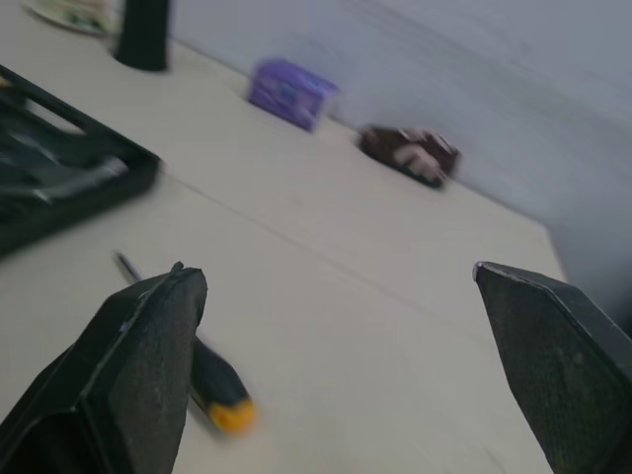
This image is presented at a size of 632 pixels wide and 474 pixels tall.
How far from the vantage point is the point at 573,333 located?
64mm

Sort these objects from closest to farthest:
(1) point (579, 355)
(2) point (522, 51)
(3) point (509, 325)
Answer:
(1) point (579, 355) → (3) point (509, 325) → (2) point (522, 51)

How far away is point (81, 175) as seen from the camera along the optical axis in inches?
11.70

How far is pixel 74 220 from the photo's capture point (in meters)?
0.279

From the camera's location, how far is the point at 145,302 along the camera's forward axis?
0.071 m

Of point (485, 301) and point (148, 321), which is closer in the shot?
point (148, 321)

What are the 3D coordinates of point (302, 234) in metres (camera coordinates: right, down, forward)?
(-0.012, -0.006, 0.378)

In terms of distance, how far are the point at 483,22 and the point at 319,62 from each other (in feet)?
0.844

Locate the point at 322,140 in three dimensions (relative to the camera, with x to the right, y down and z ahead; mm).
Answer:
(12, -157, 607)

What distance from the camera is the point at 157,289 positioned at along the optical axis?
7.6 cm

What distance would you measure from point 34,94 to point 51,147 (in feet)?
0.305

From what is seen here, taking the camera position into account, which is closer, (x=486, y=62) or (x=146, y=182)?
(x=146, y=182)

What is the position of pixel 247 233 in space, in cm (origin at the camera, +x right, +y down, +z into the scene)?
(-6.0, -0.6, 34.9)

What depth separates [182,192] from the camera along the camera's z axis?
36.6 centimetres

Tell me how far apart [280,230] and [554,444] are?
0.313 m

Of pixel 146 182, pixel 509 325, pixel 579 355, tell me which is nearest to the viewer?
pixel 579 355

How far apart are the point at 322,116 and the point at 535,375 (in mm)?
568

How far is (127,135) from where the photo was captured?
0.411m

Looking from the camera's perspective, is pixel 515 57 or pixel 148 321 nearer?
pixel 148 321

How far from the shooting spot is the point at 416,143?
1.913 feet

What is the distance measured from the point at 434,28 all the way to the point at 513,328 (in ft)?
2.044

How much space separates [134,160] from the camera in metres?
0.341

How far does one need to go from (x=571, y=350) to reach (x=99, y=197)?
0.309 meters
